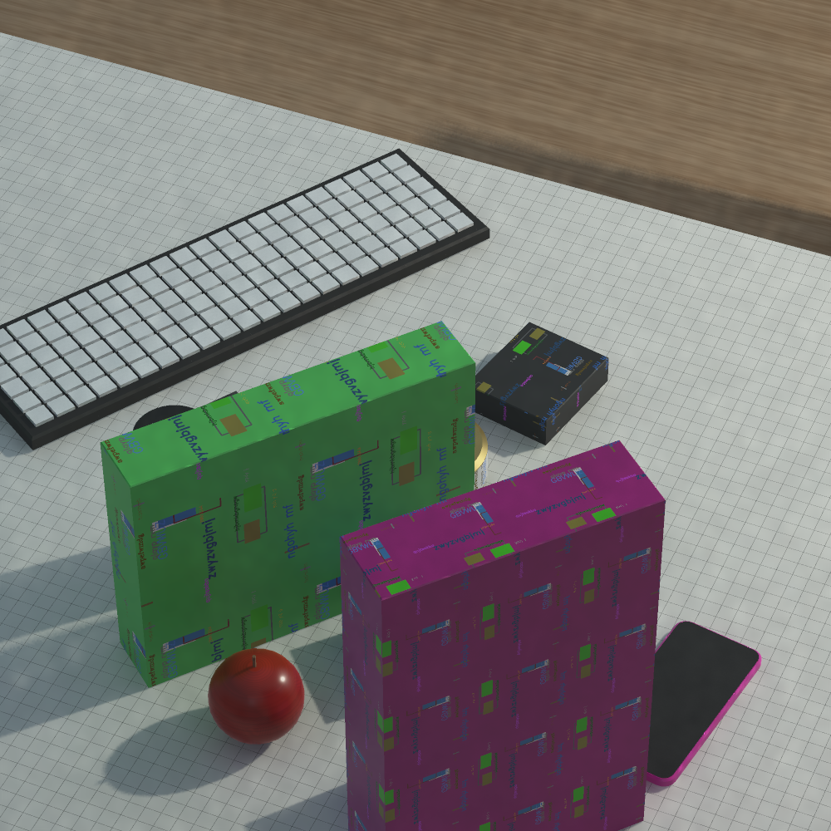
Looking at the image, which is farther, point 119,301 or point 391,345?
point 119,301

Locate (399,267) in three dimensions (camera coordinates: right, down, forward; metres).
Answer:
(-0.013, -0.119, 2.593)

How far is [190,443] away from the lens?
7.129ft

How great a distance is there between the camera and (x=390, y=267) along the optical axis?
2593mm

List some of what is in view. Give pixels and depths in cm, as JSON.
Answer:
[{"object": "phone", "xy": [692, 694], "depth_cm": 226.4}]

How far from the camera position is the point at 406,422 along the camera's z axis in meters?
2.236

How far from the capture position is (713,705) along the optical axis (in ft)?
7.404

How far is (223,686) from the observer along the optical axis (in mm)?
2211

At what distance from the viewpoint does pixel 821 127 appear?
12.840 feet

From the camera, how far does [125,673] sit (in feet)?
7.521

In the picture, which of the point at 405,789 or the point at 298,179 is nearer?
the point at 405,789

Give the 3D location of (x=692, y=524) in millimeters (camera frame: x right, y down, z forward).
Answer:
(208, 82, 2398)

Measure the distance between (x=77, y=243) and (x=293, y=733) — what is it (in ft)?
1.857

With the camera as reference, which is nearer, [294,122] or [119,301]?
[119,301]

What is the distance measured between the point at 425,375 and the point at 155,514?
8.37 inches

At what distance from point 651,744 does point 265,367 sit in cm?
48.9

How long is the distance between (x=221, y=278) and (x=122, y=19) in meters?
1.566

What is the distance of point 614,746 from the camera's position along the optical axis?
212.0 centimetres
